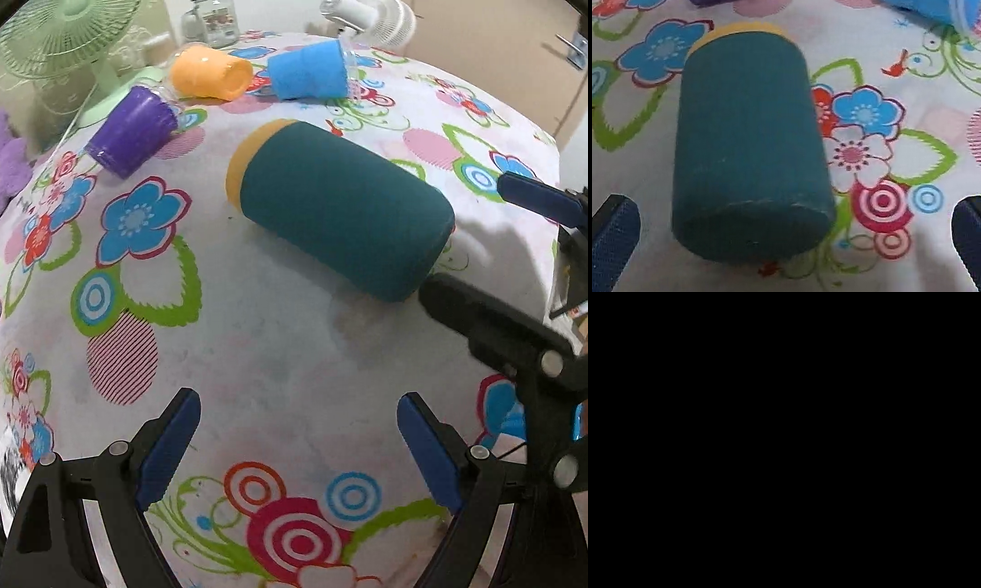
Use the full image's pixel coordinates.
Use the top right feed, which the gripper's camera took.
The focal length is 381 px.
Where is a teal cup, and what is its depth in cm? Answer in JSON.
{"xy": [750, 148], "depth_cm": 13.5}
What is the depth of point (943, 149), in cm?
18.9
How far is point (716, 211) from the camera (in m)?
0.122
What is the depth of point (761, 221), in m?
0.125
